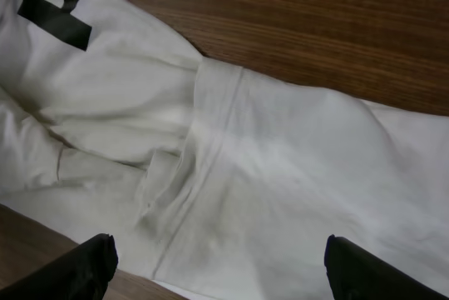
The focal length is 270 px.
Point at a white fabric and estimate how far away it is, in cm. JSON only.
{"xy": [303, 163], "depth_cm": 18.5}
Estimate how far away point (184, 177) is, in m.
0.207
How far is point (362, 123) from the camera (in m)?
0.176
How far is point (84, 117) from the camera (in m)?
0.231
